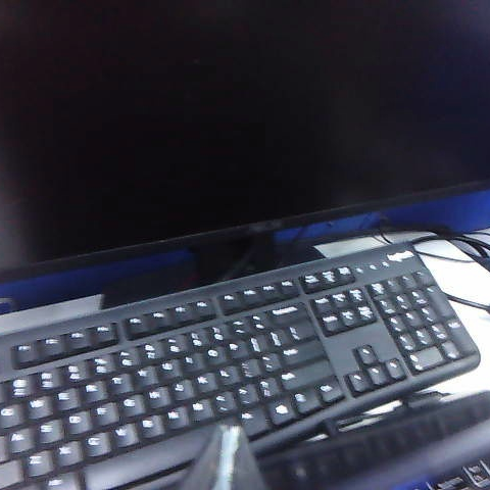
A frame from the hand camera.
Which way is the separate black keyboard @ x=107, y=398 from the fingertips, left or right, and how far? -> 119 mm to the left, more or less.
Would moving the gripper 270 mm in its pointing direction leave it still before the separate black keyboard @ x=107, y=398? -> no
